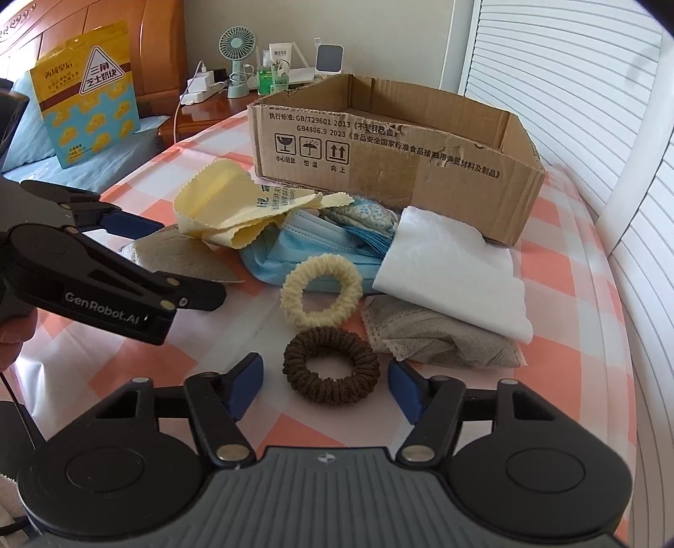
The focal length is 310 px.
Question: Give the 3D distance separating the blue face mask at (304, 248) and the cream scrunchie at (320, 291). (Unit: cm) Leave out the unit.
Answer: 2.7

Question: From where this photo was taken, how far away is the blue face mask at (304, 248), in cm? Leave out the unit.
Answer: 18.8

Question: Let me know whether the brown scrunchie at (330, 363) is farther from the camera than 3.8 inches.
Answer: yes

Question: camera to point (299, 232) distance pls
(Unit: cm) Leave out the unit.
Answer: 18.4

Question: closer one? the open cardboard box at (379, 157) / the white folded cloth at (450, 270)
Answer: white folded cloth

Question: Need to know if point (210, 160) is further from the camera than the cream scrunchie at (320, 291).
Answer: yes

